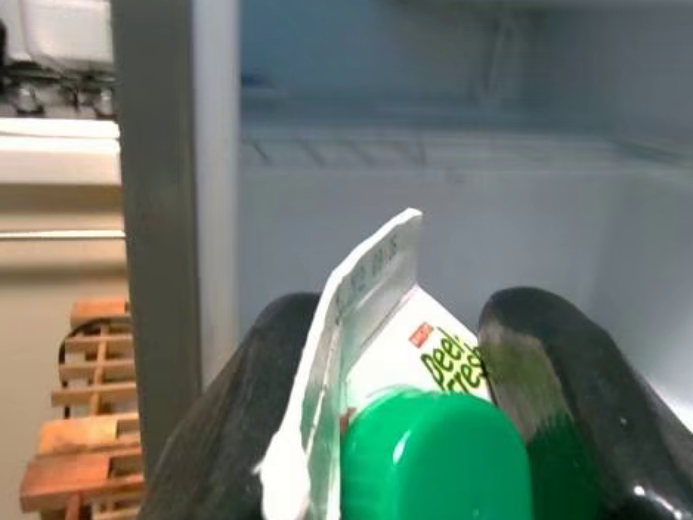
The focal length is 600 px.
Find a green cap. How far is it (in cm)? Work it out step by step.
Position in the image: (435, 461)
Endpoints: (342, 499), (531, 499)
Apparent span = 531 - 342 = 189 px
Physical span ~ 2.2 cm
Depth = focal length * physical span / apparent span = 600 * 2.2 / 189 = 7.0 cm
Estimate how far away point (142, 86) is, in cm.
18.2
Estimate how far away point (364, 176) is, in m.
0.350
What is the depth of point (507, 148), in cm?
43.0
